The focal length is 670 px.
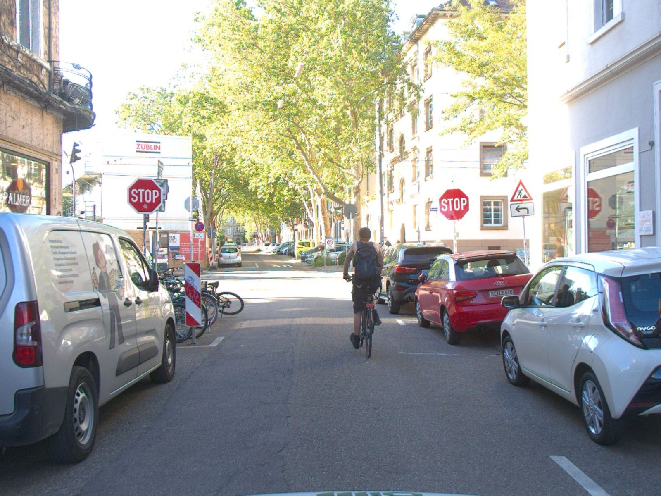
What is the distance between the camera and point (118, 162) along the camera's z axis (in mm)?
44870

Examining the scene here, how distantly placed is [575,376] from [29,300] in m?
4.46

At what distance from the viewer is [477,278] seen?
1075cm

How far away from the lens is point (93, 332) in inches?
204

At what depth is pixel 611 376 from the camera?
512cm

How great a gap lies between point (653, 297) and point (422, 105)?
135ft

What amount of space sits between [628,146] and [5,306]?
11.4 metres

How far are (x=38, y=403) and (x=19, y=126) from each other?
10.8 metres

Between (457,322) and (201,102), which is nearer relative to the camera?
(457,322)

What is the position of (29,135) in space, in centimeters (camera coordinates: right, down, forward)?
(-631, -225, 1400)

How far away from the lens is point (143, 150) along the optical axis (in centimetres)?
4560

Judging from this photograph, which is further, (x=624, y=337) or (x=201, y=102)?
(x=201, y=102)

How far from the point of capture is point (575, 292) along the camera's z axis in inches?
243

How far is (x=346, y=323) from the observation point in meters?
13.6

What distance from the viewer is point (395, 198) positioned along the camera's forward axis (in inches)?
2091

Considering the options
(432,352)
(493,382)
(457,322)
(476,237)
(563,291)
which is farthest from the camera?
(476,237)

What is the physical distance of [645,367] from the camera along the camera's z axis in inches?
199

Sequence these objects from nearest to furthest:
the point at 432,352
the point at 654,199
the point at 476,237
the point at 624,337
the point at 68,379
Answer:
1. the point at 68,379
2. the point at 624,337
3. the point at 432,352
4. the point at 654,199
5. the point at 476,237

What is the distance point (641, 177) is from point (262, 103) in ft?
102

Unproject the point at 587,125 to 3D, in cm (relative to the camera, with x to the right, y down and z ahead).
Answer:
(545, -247, 1411)

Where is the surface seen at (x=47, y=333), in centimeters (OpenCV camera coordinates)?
(-188, 54, 446)

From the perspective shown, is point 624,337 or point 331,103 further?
point 331,103

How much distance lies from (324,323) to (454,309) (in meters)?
3.49
